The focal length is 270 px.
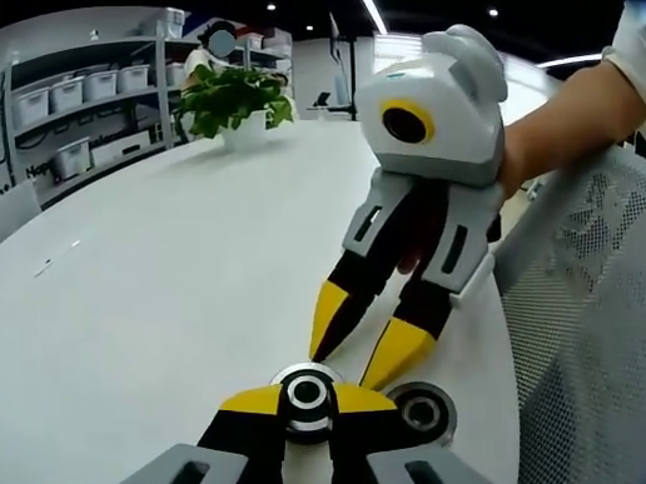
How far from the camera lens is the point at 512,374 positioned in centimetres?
13.1

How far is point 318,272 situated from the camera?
0.236 meters

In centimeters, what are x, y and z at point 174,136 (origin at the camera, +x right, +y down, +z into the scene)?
(-145.1, -107.2, 218.6)

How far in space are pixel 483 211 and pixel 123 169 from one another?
1228mm

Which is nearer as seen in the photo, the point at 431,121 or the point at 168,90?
the point at 431,121

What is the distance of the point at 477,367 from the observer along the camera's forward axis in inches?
5.60

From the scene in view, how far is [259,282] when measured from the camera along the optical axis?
0.224 metres

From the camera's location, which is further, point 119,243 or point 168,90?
point 168,90

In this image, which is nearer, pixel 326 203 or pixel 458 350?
pixel 458 350

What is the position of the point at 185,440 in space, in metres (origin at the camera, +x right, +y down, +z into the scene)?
(-0.076, 0.107, 0.100)

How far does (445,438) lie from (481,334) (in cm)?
10.1

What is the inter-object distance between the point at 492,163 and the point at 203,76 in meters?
0.877

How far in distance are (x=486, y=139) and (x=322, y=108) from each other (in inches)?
81.00

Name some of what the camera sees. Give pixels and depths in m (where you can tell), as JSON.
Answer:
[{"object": "grey mesh chair", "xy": [625, 337]}, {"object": "wheel", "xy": [308, 398], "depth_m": 0.114}, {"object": "potted plant", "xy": [234, 96], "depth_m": 0.658}]

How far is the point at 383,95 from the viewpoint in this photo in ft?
0.349

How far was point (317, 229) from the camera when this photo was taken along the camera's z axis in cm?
30.7

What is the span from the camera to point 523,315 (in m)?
0.183

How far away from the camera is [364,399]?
0.087 metres
